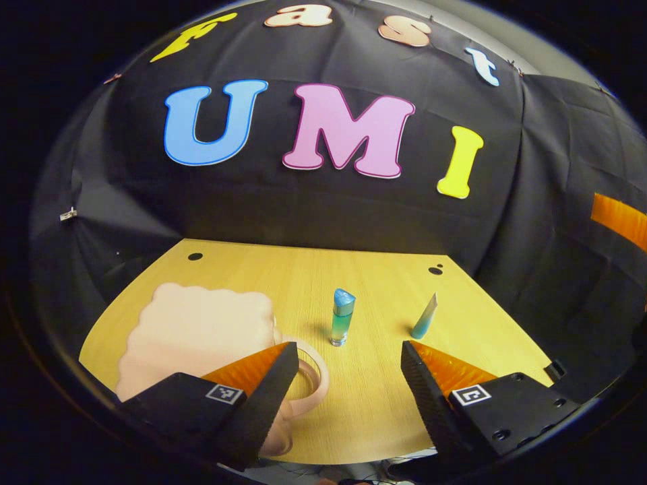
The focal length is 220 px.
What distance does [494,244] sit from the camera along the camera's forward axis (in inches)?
31.12

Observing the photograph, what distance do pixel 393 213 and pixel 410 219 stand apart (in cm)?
7.3

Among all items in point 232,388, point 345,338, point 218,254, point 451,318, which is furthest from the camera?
point 218,254

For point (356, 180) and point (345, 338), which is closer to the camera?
point (345, 338)

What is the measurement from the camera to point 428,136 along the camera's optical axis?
0.555m

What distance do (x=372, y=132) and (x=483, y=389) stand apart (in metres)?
0.665

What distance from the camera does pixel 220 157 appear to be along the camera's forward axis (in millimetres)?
557

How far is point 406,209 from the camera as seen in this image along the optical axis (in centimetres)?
70.2

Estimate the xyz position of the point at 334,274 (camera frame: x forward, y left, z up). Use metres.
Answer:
(0.659, -0.032, -0.110)

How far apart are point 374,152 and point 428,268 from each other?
0.498 m

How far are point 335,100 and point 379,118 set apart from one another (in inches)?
5.54

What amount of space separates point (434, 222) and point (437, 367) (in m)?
0.752

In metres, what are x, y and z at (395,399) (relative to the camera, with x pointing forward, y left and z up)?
(0.261, -0.109, -0.304)

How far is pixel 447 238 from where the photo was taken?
2.542 ft

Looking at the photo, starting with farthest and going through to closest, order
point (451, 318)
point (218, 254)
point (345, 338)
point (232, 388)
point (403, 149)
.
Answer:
1. point (218, 254)
2. point (403, 149)
3. point (451, 318)
4. point (345, 338)
5. point (232, 388)

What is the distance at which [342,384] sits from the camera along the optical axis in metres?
0.301

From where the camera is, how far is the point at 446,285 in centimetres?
62.4

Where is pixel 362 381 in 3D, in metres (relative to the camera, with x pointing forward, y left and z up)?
(0.307, -0.057, -0.279)

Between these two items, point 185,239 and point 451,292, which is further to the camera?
point 185,239

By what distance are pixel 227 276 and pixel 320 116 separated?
579 millimetres

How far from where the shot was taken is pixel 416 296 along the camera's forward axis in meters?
0.567

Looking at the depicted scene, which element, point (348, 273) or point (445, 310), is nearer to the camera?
point (445, 310)

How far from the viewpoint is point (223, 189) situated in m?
0.635
